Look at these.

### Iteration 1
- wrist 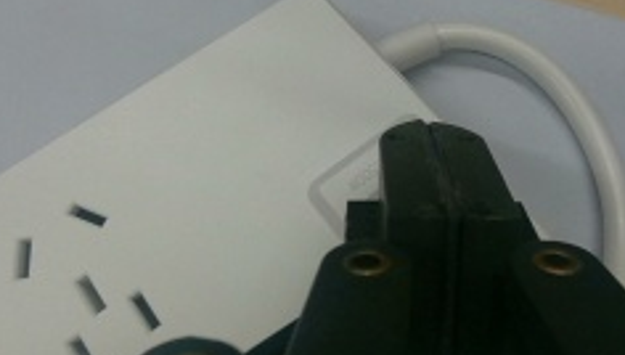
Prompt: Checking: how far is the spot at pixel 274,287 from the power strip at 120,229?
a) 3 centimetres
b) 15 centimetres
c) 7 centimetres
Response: a

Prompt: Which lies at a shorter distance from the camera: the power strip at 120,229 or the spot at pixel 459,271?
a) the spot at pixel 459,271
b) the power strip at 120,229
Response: a

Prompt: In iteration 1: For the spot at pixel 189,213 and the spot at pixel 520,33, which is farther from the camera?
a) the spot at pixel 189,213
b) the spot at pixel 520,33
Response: b


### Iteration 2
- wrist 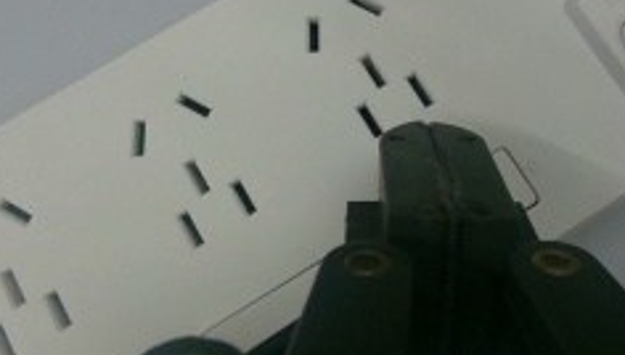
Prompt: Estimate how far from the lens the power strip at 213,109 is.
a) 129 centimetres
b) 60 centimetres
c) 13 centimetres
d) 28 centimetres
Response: c

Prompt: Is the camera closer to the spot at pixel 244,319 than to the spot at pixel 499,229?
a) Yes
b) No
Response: b

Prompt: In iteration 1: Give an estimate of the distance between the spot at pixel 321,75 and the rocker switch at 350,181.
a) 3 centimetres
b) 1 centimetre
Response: a


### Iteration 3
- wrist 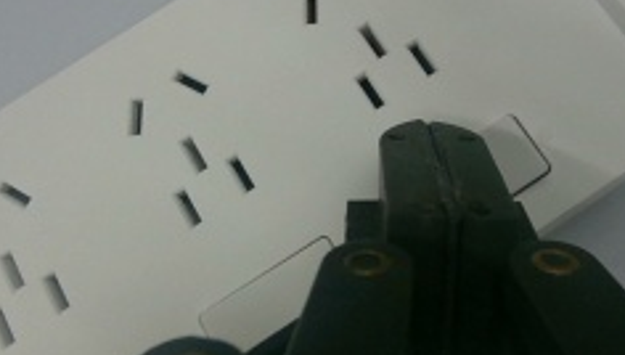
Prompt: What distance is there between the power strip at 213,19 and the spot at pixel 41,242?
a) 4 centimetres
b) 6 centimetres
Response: b

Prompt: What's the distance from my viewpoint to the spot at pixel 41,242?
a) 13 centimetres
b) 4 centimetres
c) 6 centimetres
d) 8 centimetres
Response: a


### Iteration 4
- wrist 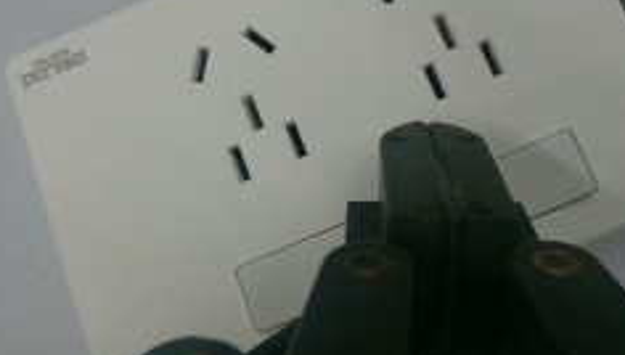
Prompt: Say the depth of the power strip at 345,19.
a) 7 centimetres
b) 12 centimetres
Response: b


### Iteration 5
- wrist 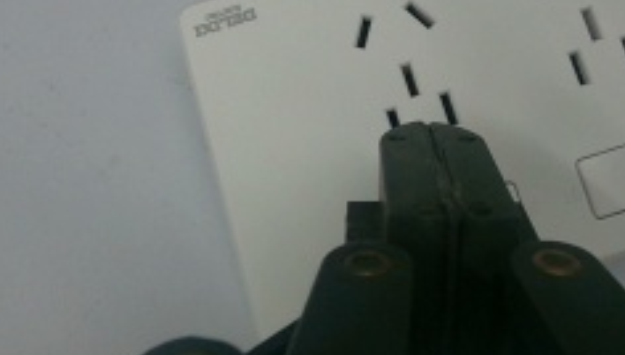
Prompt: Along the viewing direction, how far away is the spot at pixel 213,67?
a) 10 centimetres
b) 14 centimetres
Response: b

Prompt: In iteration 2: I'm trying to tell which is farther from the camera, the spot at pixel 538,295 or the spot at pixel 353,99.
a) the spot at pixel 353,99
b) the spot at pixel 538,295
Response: a

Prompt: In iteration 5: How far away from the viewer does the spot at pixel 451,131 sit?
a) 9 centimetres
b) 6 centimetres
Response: a

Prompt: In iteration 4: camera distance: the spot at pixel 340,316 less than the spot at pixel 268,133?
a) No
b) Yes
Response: b

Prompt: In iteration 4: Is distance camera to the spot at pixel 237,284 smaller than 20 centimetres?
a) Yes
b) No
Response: a

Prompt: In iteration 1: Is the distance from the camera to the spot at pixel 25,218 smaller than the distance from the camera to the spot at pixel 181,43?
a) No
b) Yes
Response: b

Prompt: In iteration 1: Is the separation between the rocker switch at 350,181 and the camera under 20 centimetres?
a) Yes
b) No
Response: a

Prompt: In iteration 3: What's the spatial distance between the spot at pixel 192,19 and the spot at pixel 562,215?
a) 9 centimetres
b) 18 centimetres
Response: a

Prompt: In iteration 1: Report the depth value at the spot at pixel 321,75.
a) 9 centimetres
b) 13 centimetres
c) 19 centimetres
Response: b

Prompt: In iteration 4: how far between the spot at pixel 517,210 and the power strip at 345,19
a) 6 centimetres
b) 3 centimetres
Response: a

